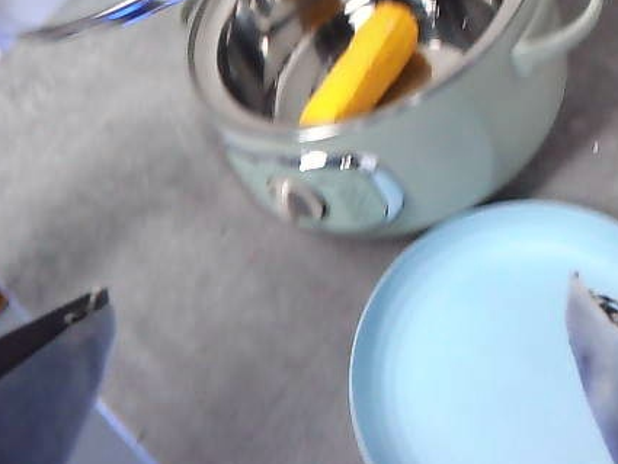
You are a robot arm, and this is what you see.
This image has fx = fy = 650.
<question>If the photo were rotated 90 degrees clockwise, which would be further left: the yellow corn or the steamer?
a. the steamer
b. the yellow corn</question>
<answer>a</answer>
<question>A crop window starts centred on the image; to bring it closer to the plate seen at <508, 358>, should it slide left or right?
a. right
b. left</question>
<answer>a</answer>
<question>Which way, left or right, should the steamer be pushed, as seen from the camera, to bring it to the middle of the picture?
a. right
b. left</question>
<answer>b</answer>
<question>A graduated filter darkens the photo progressively toward its bottom edge. Which of the steamer or the yellow corn gets darkened more?
a. the steamer
b. the yellow corn</question>
<answer>a</answer>
<question>Viewed in portrait after a clockwise quarter-turn, does the steamer lie toward the top or bottom?
a. bottom
b. top</question>
<answer>a</answer>
